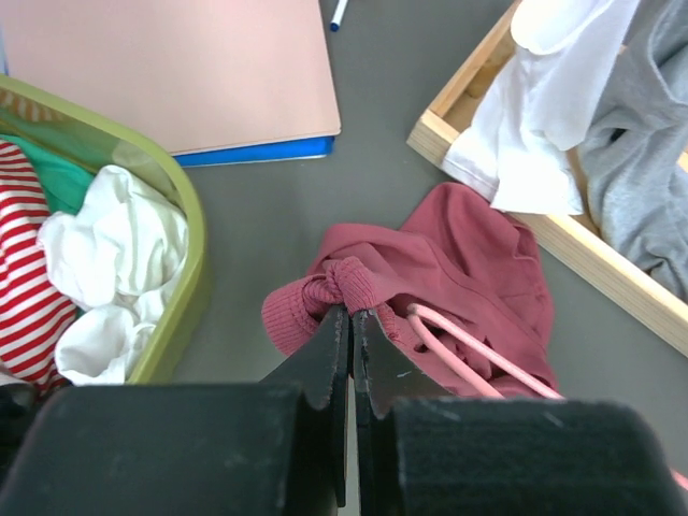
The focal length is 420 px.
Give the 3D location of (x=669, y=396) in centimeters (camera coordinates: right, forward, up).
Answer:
(34.2, 44.4, -14.7)

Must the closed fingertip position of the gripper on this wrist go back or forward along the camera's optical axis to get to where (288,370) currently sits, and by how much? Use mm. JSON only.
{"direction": "back", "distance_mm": 62}

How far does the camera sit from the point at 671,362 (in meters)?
0.45

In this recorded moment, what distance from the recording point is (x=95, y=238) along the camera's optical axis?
270mm

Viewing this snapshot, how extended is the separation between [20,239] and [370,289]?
254 millimetres

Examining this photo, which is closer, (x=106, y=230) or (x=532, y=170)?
(x=106, y=230)

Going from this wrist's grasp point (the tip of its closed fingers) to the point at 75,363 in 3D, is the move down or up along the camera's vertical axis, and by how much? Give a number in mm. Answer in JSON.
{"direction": "down", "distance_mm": 38}

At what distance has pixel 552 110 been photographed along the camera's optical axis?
0.33 metres

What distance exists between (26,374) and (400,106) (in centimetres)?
41.3

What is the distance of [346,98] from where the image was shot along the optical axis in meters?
0.46

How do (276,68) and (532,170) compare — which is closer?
(532,170)

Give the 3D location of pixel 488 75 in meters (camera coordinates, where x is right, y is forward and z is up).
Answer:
(0.152, 0.454, 0.199)

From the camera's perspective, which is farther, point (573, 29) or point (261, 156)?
point (261, 156)

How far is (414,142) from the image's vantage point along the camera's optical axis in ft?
1.47

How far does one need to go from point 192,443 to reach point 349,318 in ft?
0.32

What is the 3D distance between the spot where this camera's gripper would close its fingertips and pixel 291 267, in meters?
0.27

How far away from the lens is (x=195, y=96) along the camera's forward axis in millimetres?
421

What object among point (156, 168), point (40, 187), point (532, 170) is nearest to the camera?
point (156, 168)

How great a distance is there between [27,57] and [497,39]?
46.7cm

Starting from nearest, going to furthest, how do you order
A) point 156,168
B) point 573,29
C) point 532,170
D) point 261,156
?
point 573,29
point 156,168
point 532,170
point 261,156

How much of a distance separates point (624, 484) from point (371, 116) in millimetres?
466

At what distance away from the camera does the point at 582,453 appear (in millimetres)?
31

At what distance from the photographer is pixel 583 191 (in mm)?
446

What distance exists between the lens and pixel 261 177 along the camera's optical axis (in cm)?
43.0

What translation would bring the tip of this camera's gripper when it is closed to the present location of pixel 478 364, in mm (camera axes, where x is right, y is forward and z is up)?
(105, 193, -68)

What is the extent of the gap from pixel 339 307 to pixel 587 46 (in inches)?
9.26

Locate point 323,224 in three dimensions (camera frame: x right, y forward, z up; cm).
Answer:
(-2.7, 42.9, 3.5)
